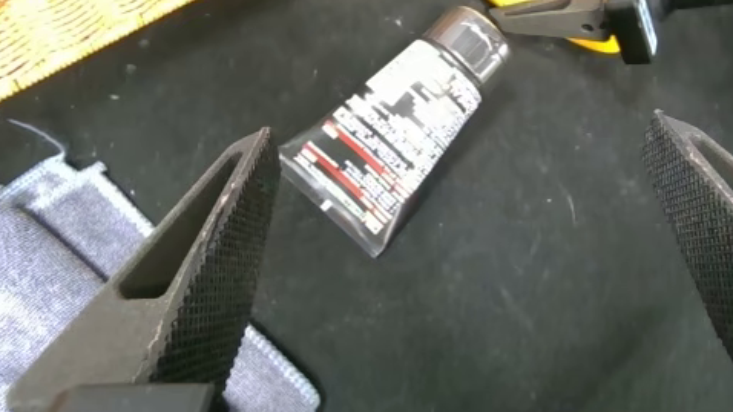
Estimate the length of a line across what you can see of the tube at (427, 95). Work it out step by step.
Real size ≈ 13.2 cm
Edge pixels: (322, 210), (493, 24)
Size in pixels = √((493 − 322)² + (210 − 24)²) = 253 px
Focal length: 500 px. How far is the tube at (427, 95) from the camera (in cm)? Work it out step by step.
Depth = focal length × real size / size in pixels = 500 × 13.2 / 253 = 26.1 cm
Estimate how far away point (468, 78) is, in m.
0.25
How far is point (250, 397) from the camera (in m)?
0.21
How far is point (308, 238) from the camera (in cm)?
25.1
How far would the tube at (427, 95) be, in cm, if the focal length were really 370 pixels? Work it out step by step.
Depth = focal length × real size / size in pixels = 370 × 13.2 / 253 = 19.3 cm
